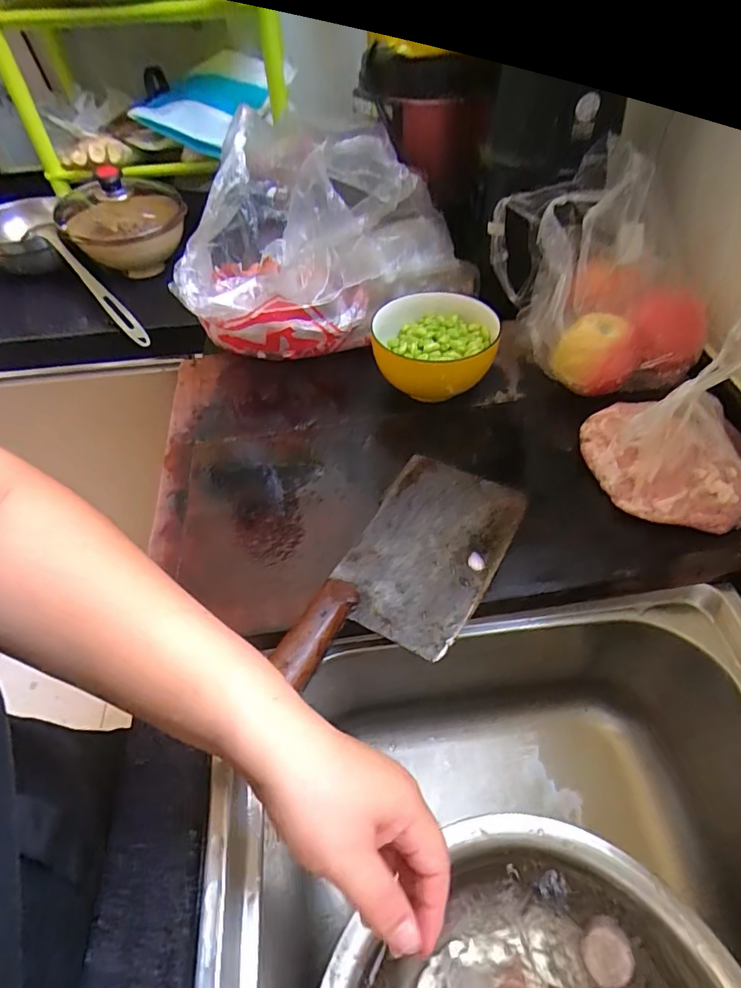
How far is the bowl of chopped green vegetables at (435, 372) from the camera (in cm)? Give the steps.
Opposite edges: (370, 344), (499, 344)
Real span ≈ 13.9 cm
Apparent span = 499 - 370 = 129 px
Focal length ≈ 500 px
Distance = focal length × real span / apparent span = 500 × 13.9 / 129 = 53.9 cm
